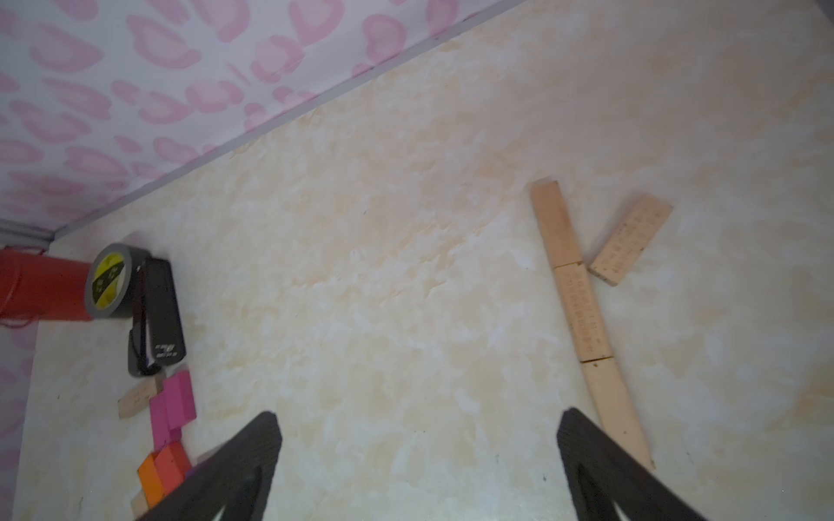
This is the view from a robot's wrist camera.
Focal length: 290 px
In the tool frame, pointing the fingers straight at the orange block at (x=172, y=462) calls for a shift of 29.3 centimetres to the left and 27.2 centimetres down.
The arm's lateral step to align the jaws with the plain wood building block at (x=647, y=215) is 19.5 centimetres to the right.
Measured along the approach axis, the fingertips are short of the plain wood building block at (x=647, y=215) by 17.5 centimetres.
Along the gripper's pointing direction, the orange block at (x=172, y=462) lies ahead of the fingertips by 14.9 centimetres.
